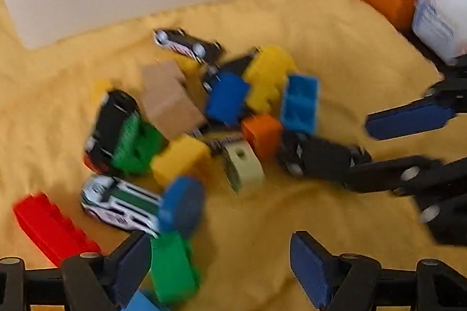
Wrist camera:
If depth keying removed only the more distant of the green block at pixel (172, 268) and the blue brick at pixel (301, 103), would the blue brick at pixel (301, 103) stay in the picture?
No
Which half of the frame is the worse place to drop a tool that must not touch the white-and-green toy car, right or left?
Left
If the blue brick at pixel (301, 103) slid into the green block at pixel (172, 268), which way would the green block at pixel (172, 268) get knocked from the camera's view, right or left?
Left
Explaining to a person looking back at the camera: is the blue brick at pixel (301, 103) on their left or right relative to the white-and-green toy car?
Left
Dragging a cursor across the photo from the right edge to the left edge, which would it pass first, the red brick at pixel (53, 232) or the yellow brick at pixel (267, 77)?
The yellow brick
Measuring in pixels up from the bottom edge of the photo, is the yellow brick at pixel (267, 77) at a lesser height than the green block at pixel (172, 268)?
No
